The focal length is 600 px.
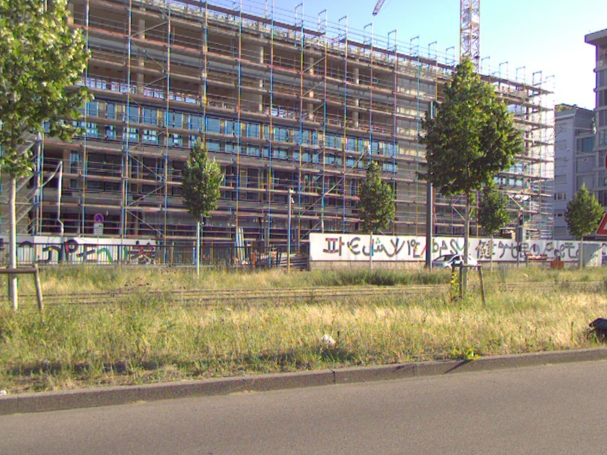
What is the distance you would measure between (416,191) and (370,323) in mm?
55388

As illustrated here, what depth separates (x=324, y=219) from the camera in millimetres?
56393

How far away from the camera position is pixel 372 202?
32765 millimetres

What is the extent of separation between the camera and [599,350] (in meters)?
8.45

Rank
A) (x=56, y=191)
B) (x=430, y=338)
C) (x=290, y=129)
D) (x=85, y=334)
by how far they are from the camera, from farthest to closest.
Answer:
(x=290, y=129), (x=56, y=191), (x=430, y=338), (x=85, y=334)

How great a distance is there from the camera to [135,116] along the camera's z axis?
152 ft

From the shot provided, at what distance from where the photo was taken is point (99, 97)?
44430 millimetres

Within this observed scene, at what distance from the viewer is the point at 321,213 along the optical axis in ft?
178

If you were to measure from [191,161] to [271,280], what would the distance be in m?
6.95

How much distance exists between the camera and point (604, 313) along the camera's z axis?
11460 mm

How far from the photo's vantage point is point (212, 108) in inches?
1937

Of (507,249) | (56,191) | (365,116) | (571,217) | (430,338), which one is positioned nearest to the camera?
(430,338)

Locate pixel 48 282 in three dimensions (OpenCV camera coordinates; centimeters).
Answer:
(-856, 177, 1995)

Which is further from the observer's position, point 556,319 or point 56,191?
point 56,191

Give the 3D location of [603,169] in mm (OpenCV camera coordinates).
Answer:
(4397, -820, 9105)

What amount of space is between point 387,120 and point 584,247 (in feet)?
75.6

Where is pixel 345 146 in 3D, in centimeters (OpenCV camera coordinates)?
(385, -715, 5599)

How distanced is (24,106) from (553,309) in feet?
32.3

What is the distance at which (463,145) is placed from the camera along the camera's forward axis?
14.2 m

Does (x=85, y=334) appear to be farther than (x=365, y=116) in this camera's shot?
No

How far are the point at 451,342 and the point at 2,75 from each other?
7237 millimetres

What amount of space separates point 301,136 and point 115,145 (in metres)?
18.2

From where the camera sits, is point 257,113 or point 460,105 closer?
point 460,105
